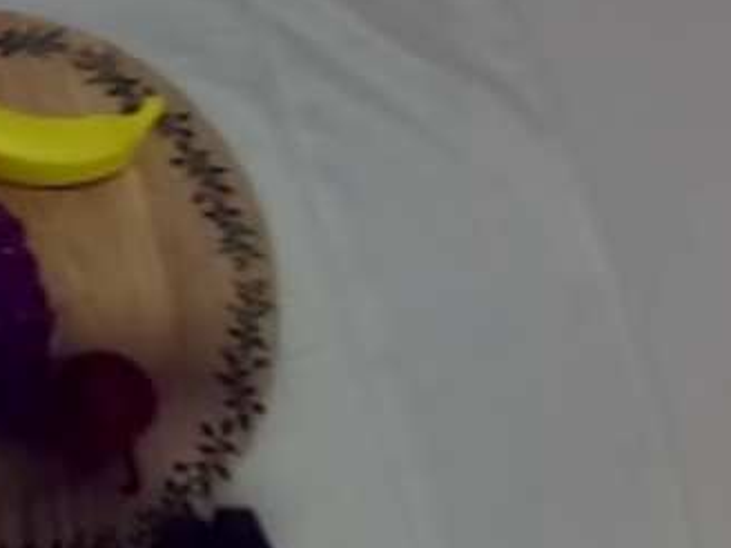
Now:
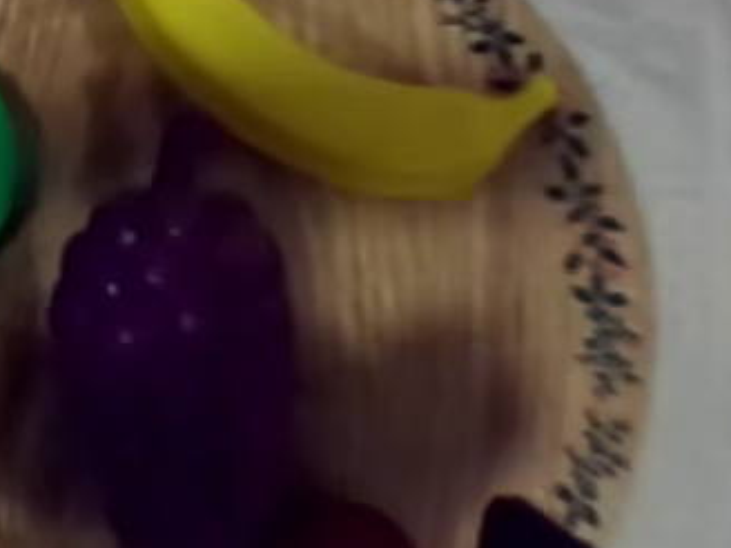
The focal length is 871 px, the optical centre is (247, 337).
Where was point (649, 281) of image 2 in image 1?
[253, 197]
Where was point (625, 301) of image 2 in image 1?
[239, 212]
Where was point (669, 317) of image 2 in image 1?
[278, 218]
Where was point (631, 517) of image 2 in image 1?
[287, 340]
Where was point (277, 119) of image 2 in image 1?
[2, 150]
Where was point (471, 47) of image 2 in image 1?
[107, 93]
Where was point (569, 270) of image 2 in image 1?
[197, 203]
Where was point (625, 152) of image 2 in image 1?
[218, 129]
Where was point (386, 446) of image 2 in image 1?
[114, 330]
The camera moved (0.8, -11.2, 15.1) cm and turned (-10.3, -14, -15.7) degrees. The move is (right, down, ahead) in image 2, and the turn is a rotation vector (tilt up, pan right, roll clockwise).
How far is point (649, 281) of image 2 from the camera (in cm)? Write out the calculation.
Match in image 1: (253, 197)
Lens distortion: too large to triangulate
Estimated depth ≈ 25.4 cm
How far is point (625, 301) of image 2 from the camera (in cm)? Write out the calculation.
Match in image 1: (239, 212)
Lens distortion: too large to triangulate
Estimated depth ≈ 25.4 cm
